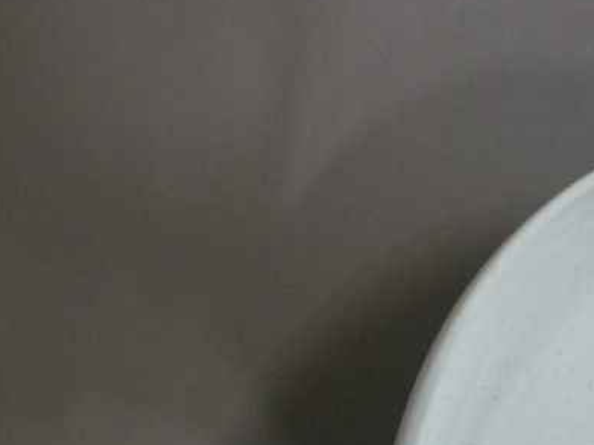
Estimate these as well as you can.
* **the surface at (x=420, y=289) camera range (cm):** 19.9
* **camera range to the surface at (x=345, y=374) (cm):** 19.4
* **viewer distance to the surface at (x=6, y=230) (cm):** 17.4
